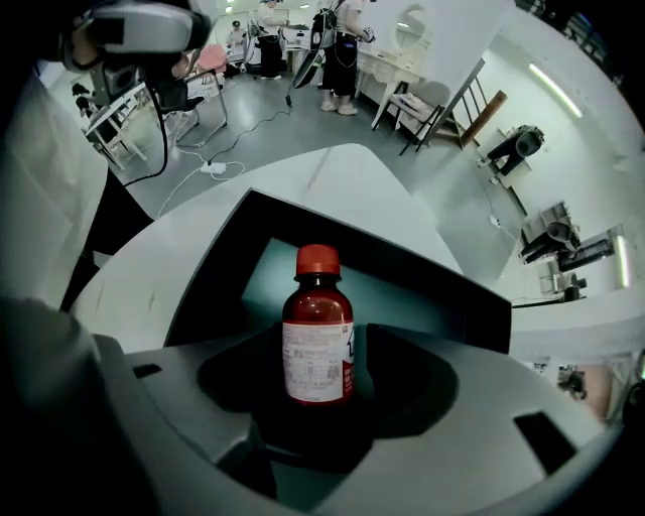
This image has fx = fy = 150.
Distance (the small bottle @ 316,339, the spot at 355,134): 75.6 in.
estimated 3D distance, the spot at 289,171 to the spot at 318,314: 6.4 in.
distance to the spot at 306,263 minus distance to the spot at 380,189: -3.4 in.
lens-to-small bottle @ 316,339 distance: 2.8 in.
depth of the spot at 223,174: 39.8 in.
